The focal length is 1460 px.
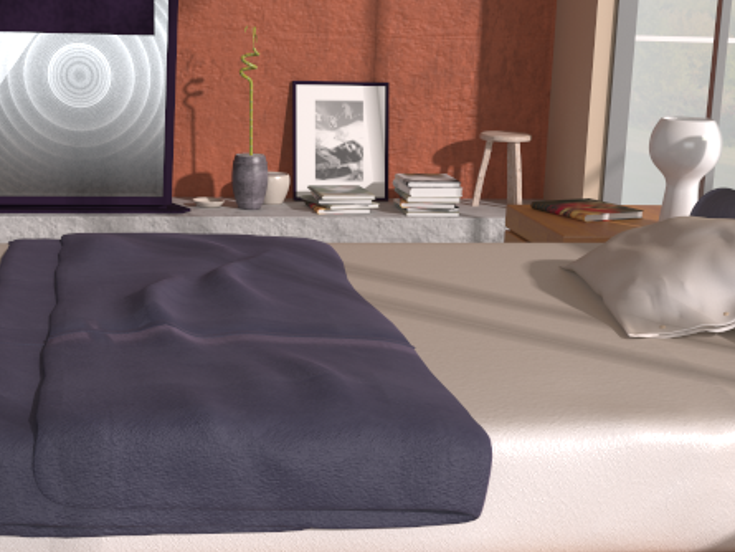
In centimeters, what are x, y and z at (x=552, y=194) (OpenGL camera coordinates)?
(90, 39, -718)

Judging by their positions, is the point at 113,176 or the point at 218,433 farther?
the point at 113,176

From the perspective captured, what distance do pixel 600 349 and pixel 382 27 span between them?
4194 millimetres

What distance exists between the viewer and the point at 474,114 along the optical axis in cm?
718

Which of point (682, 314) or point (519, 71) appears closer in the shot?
point (682, 314)

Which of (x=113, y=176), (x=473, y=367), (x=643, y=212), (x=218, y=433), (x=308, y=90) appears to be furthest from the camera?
(x=308, y=90)

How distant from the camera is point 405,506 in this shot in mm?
2418

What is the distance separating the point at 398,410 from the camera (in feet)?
8.20

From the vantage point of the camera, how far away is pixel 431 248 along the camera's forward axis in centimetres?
415

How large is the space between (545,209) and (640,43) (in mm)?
19679

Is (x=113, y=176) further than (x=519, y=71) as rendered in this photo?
No

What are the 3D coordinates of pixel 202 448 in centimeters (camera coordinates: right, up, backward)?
(-27, -28, -235)

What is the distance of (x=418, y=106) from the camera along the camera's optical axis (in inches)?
280

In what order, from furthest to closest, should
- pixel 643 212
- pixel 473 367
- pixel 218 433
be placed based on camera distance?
pixel 643 212, pixel 473 367, pixel 218 433

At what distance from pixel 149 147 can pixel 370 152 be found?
114 cm

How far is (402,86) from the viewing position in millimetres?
7083

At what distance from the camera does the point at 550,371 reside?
286 cm

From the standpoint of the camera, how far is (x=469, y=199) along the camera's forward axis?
7246 millimetres

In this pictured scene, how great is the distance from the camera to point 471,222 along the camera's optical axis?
667 cm

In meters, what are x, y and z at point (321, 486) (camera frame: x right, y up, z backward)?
(-0.08, -0.35, -2.39)

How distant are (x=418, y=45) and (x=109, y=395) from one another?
4.80m

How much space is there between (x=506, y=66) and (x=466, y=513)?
4.94 meters

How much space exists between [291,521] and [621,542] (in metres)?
0.60
